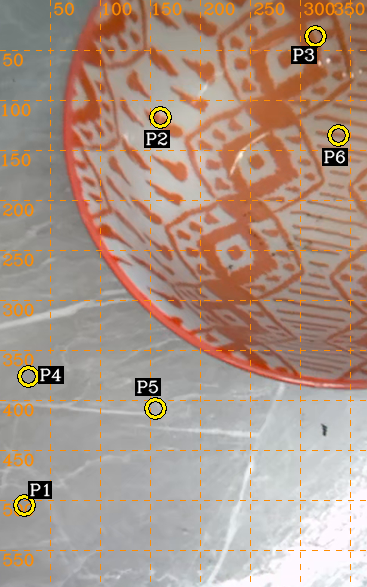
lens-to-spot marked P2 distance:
15 cm.
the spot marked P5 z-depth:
16 cm.
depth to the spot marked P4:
17 cm.
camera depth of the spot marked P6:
16 cm.
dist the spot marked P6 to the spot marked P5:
10 cm.
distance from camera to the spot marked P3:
15 cm.
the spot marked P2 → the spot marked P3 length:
5 cm.
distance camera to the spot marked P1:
16 cm.
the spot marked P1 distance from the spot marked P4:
4 cm.
